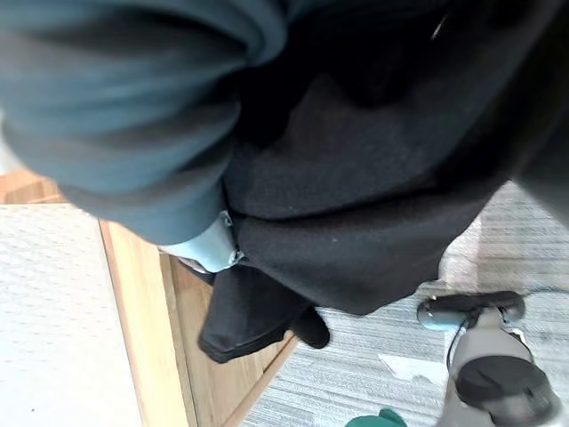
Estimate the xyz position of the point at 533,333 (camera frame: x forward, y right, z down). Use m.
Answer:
(0.608, 0.590, 0.251)

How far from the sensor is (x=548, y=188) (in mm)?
124

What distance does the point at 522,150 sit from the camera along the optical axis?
107 mm

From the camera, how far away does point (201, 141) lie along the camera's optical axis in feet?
0.18

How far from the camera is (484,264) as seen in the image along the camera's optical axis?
61.6cm

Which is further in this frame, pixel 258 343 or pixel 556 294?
pixel 556 294

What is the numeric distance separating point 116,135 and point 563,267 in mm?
812

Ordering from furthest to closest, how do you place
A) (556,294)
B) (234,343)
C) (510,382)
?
(556,294) → (510,382) → (234,343)

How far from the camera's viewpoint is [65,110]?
0.04 meters

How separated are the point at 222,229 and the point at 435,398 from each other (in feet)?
2.98

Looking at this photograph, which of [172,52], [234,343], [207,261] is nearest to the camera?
[172,52]

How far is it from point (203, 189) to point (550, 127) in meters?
0.14

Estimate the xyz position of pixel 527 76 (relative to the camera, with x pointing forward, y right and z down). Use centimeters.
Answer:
(9.7, 9.2, -5.4)

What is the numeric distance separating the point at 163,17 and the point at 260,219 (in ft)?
0.18

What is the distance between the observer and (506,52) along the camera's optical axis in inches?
3.42

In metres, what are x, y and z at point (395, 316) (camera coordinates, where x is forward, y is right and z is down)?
(0.714, 0.313, 0.245)

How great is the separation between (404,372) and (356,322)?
0.599ft

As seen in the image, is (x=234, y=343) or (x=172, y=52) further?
(x=234, y=343)

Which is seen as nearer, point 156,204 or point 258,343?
point 156,204

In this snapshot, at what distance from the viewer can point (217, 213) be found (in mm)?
80

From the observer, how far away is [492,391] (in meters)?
0.31

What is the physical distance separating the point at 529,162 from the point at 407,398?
0.86 metres

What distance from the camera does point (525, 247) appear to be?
0.57m
